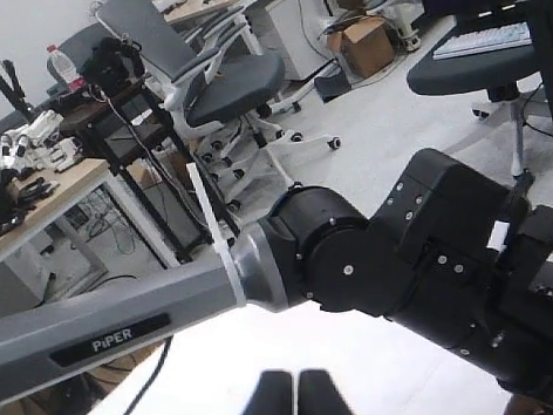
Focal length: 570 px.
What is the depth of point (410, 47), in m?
3.327
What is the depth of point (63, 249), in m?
3.467
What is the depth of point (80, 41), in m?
2.590
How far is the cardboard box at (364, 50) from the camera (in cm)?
323.4
